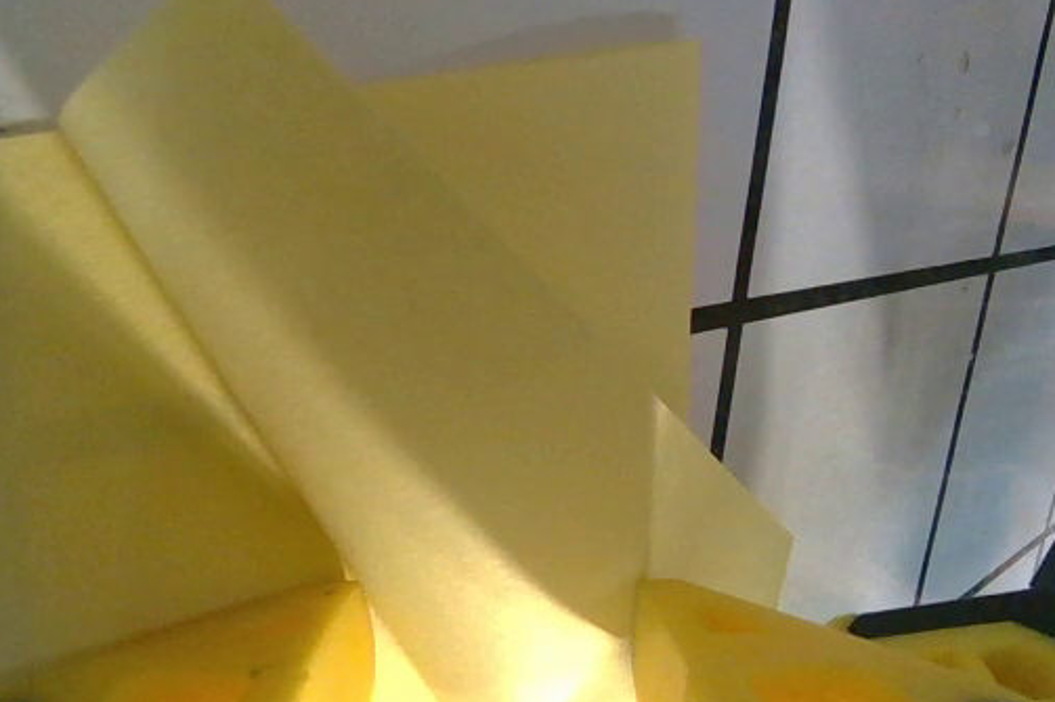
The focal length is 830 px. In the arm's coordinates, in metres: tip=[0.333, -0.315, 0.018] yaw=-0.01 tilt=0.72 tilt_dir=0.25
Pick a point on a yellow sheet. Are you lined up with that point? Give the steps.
Yellow sheet: pixel (49, 478)
Going straight down, the gripper lands at: (493, 616)
Error right in the picture ≈ -0.040 m
Error up in the picture ≈ 0.028 m
Picture right, in the arm's axes = (cos(yaw), sin(yaw)) = (cos(-0.01), sin(-0.01)) = (1.000, -0.010)
Picture up, in the arm's axes = (-sin(yaw), cos(yaw)) = (0.010, 1.000)
Move = error right × picture right + error up × picture up = -0.040 × (1.000, -0.010) + 0.028 × (0.010, 1.000) = (-0.040, 0.028) m
Goal = tip + move = (0.333, -0.315) + (-0.040, 0.028) = (0.293, -0.287) m
Distance to move = √((-0.040)² + 0.028²) = 0.049 m
Lined up (within 0.02 m)? 0.049 ≥ 0.02, so no
